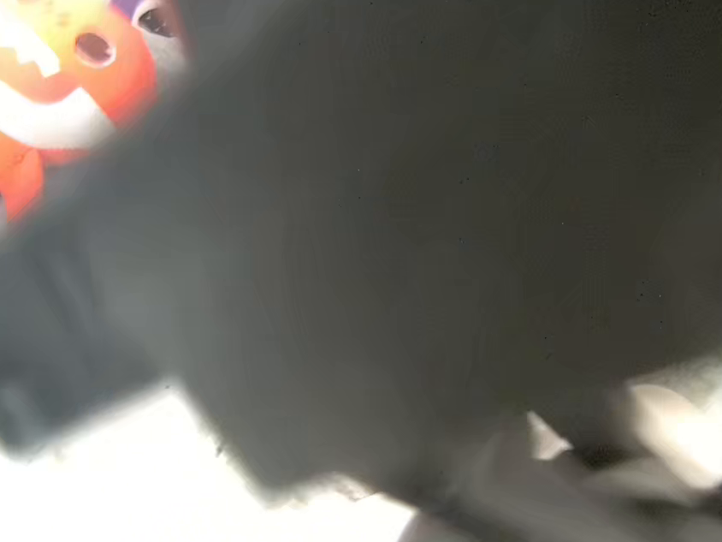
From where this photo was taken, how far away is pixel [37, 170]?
39.6 cm
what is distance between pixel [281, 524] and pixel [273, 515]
0.6 cm
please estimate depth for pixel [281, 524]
30.9 cm
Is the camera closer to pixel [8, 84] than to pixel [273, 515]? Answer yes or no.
no
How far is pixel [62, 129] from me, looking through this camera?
38.9 cm
